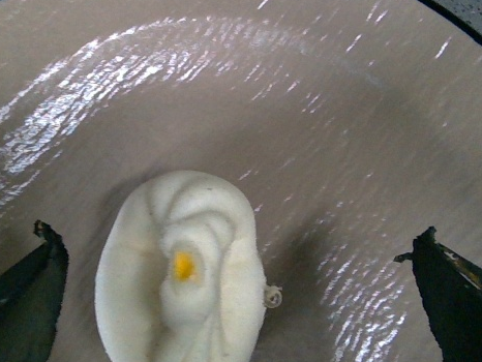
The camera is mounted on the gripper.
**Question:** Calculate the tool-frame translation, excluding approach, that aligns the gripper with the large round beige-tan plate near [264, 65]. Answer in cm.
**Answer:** Right: 1.5 cm, up: 2.5 cm

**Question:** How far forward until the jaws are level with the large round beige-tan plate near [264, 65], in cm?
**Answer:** Roughly 7.3 cm

